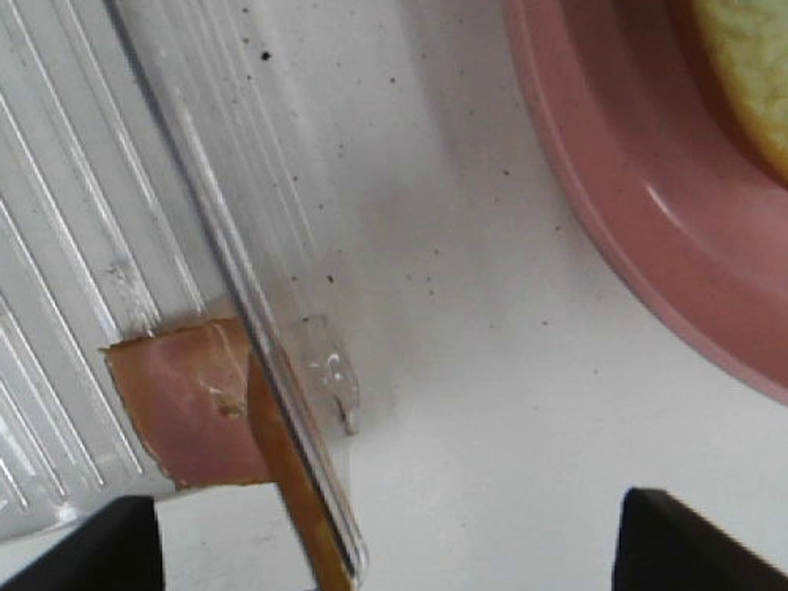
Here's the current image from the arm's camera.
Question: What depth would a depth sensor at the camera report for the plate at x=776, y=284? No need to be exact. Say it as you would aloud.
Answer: One hundred sixty-five millimetres

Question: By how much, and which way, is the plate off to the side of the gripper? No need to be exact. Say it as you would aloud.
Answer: Right: eighty-three millimetres

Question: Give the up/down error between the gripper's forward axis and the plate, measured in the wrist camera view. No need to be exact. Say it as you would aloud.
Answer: Up: twenty-six millimetres

